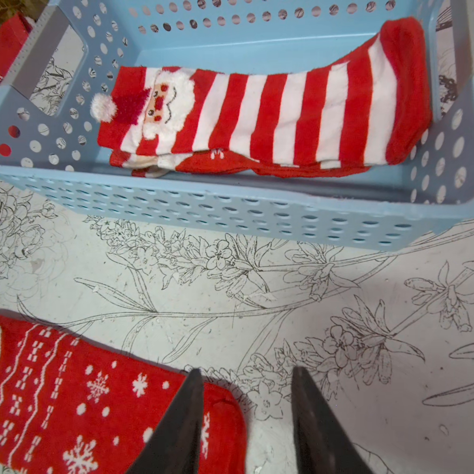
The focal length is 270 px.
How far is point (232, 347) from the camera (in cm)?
18.0
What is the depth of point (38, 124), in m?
0.204
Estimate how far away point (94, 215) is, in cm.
24.1
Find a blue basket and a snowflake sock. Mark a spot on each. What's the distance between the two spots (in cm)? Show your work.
Blue basket: at (369, 209), depth ≈ 10.9 cm
Snowflake sock: at (346, 114), depth ≈ 17.1 cm
Offset across the image ≈ 6.4 cm
Depth offset = 17.1 - 10.9 = 6.2 cm
Total distance = √(offset across the image² + depth offset²) = √(6.4² + 6.2²) = 8.9 cm
